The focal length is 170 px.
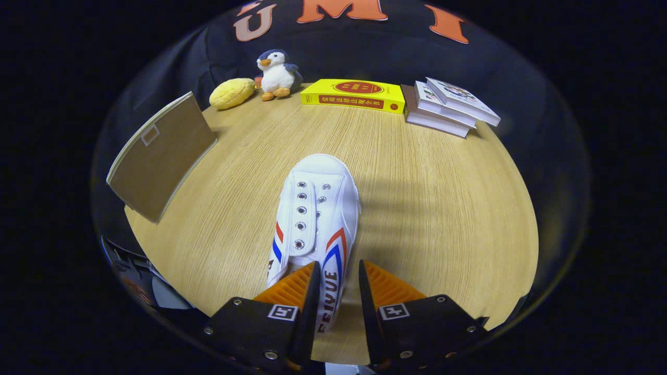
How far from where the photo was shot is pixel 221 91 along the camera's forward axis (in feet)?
1.20

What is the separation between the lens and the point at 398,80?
0.48m

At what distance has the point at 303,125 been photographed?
1.072 feet

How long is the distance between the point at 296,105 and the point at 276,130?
5.66 inches

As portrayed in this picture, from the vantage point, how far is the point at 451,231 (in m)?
0.19

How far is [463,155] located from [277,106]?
487 millimetres

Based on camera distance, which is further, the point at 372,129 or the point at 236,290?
the point at 372,129

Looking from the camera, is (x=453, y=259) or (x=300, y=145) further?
(x=300, y=145)

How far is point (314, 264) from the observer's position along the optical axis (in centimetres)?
13.5

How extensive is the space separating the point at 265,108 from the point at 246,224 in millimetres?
400

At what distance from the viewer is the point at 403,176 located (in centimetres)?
24.1

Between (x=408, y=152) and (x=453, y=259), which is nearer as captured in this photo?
(x=453, y=259)

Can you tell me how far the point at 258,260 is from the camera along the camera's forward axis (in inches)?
6.88

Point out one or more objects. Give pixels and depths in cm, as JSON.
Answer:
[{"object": "thick yellow book", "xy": [354, 95], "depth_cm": 34.2}, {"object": "yellow plush fruit", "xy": [232, 92], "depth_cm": 38.4}, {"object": "white canvas shoe", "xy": [318, 208], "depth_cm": 17.0}, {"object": "penguin toy", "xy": [276, 73], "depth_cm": 36.5}, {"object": "wooden table", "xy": [443, 219], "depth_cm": 19.8}]

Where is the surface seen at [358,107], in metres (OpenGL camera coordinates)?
(0.049, 0.246, -0.370)

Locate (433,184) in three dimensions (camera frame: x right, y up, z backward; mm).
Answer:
(144, 17, -231)

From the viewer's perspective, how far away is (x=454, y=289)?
143 mm

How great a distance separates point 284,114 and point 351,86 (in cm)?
20.6
